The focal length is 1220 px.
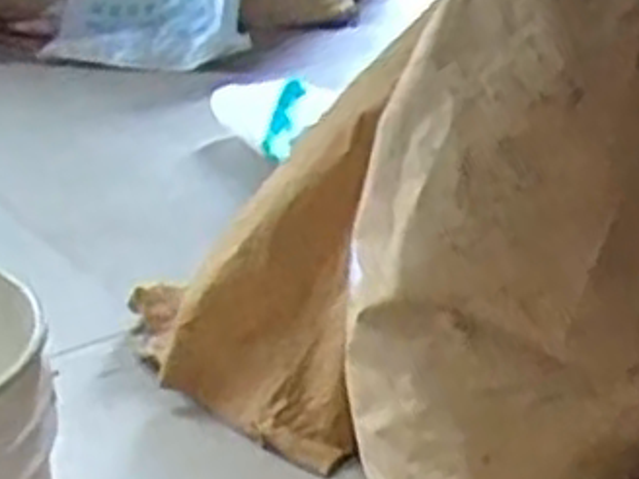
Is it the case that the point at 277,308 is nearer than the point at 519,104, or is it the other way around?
the point at 519,104

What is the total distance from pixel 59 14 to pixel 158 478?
63.63 inches

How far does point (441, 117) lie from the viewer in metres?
1.023

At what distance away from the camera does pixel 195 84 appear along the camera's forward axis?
258.0 centimetres

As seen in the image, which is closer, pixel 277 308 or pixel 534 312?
pixel 534 312

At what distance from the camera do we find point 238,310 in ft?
4.511

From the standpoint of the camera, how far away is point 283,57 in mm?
2857

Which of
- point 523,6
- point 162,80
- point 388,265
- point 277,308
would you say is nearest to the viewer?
point 523,6

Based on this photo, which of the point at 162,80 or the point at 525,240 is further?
the point at 162,80

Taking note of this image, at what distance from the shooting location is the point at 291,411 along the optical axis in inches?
51.36

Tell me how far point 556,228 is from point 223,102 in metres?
1.170

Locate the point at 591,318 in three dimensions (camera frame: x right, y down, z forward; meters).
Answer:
(0.229, 0.067, 1.015)

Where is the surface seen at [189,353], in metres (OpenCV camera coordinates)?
(-0.142, 0.126, 1.369)

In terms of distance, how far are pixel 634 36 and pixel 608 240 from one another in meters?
0.169

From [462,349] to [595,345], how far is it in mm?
116

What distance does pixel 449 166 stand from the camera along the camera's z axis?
1023 millimetres

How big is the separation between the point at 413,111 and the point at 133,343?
1.912 ft

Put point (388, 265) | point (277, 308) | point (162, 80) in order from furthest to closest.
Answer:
point (162, 80) > point (277, 308) > point (388, 265)

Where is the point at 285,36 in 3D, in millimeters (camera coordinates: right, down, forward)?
(-78, -472, 2830)

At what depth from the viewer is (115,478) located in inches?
51.21

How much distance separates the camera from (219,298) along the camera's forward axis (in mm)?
1368

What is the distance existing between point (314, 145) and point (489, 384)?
48.4 cm

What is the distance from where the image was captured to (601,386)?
1.040 meters
